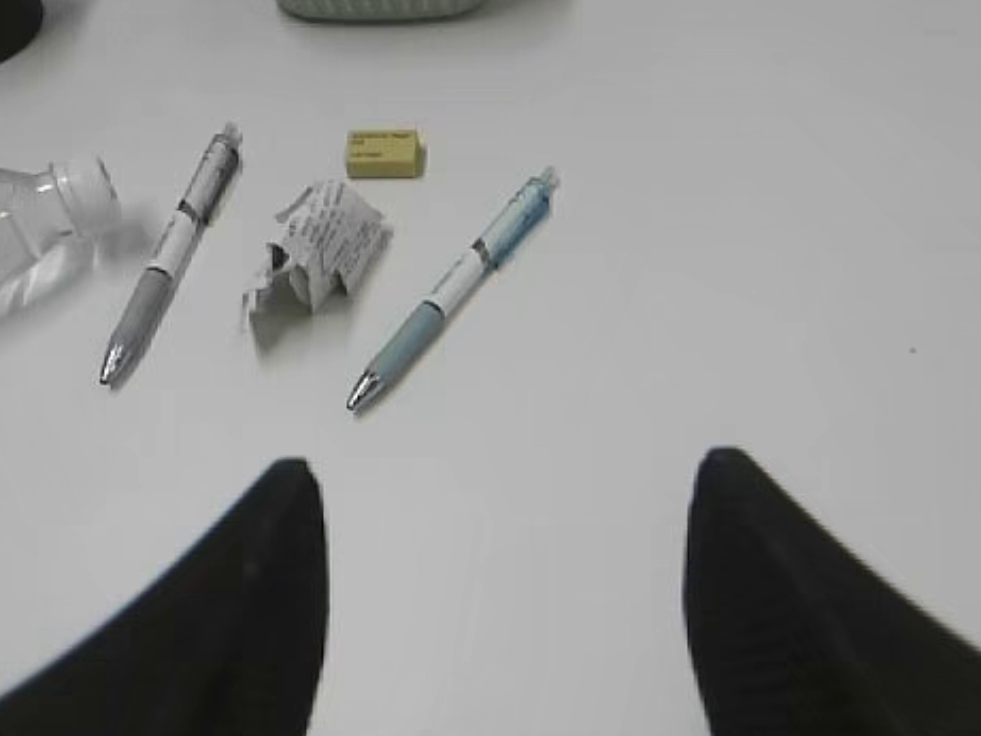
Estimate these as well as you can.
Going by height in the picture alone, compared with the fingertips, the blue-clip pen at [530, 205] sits higher.
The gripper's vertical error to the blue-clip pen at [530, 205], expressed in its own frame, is 68 millimetres down.
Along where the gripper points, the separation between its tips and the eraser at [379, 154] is 357 millimetres.
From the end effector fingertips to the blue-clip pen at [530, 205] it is 334 millimetres.
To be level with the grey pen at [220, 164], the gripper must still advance 361 millimetres.
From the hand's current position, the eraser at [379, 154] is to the left.
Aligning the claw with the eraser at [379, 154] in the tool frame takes 51 millimetres left and 54 millimetres down.
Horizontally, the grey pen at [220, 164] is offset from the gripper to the left.
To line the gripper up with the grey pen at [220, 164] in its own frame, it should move 123 millimetres left and 60 millimetres down.
